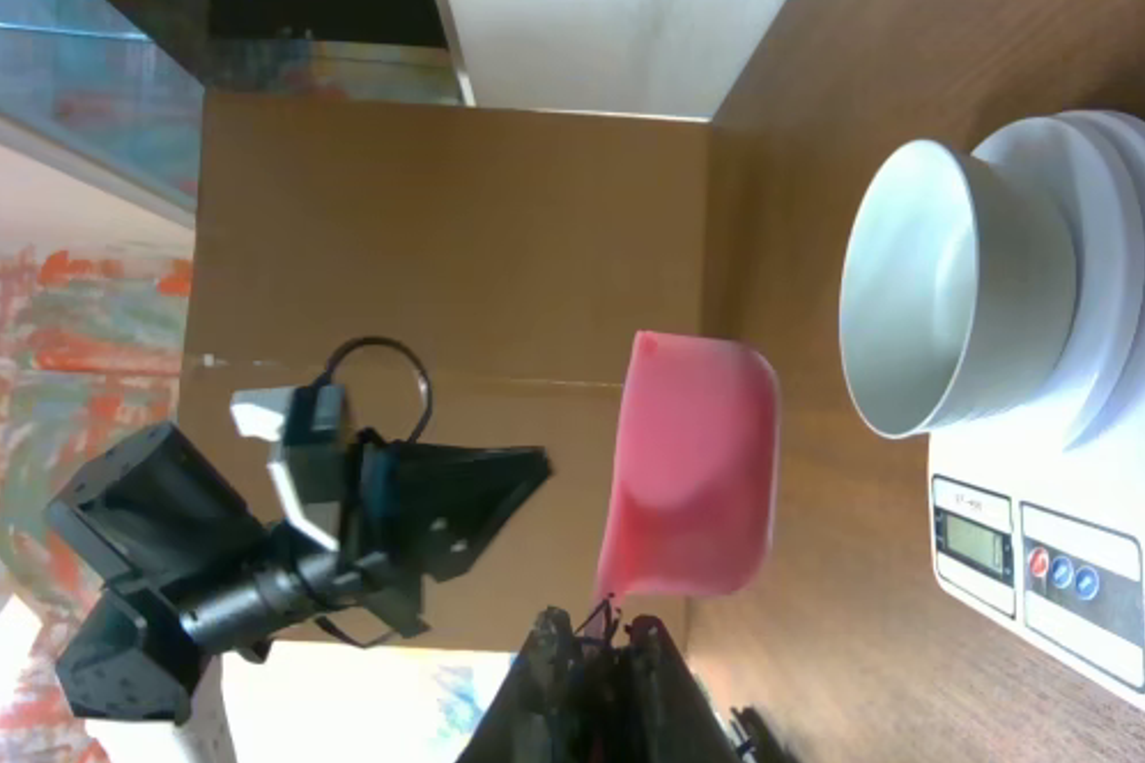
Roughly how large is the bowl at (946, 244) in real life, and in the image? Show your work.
True size ≈ 9.7 cm
Edges: (957, 152), (957, 421)
Size in pixels = 421 - 152 = 269 px
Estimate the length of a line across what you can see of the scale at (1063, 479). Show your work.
True size ≈ 21.4 cm
Edges: (1057, 658), (1084, 114)
Size in pixels = sqrt((1084 - 1057)^2 + (658 - 114)^2) = 545 px
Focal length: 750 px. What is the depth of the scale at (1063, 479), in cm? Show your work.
Depth = focal length * true size / size in pixels = 750 * 21.4 / 545 = 29.4 cm
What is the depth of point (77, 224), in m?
2.22
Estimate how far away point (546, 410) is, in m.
1.12
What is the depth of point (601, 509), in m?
1.12
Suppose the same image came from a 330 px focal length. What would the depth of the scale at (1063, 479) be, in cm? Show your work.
Depth = focal length * true size / size in pixels = 330 * 21.4 / 545 = 13.0 cm
